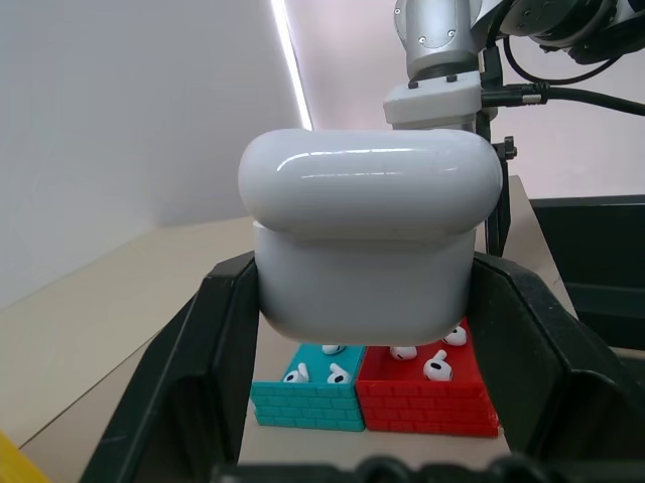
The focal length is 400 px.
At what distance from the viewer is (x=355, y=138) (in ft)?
0.25

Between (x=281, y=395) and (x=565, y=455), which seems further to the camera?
(x=281, y=395)

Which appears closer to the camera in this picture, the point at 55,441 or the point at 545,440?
the point at 545,440

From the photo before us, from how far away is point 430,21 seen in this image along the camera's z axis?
9.68 inches

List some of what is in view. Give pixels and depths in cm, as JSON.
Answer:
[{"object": "case", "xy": [369, 242], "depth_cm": 8.3}]

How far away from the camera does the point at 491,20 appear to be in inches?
9.79

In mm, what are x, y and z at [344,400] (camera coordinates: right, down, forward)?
(13, 88, 222)

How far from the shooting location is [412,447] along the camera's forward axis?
0.677 ft

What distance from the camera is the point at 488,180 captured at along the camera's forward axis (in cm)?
7.2

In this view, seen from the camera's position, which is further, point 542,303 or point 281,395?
point 281,395

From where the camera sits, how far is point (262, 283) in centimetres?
9.1

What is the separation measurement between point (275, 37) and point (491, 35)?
95.3 cm

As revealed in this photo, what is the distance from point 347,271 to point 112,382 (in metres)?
0.33

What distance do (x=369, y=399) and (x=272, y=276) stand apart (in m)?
0.15

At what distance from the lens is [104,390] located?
33.1cm

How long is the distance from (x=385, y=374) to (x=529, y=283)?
0.659 ft

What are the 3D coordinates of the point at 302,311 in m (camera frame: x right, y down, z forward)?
(-0.004, 0.015, 0.090)

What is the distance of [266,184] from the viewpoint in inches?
2.90
